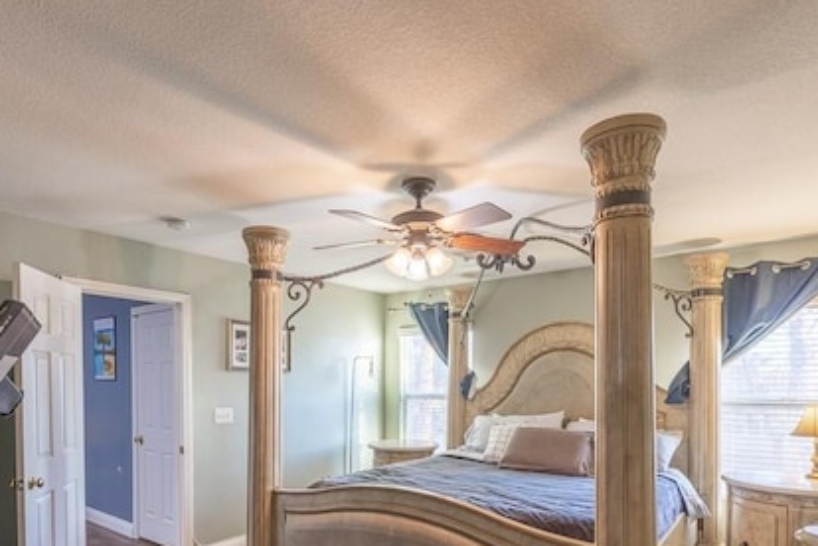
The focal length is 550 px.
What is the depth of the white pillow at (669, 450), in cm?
381.8
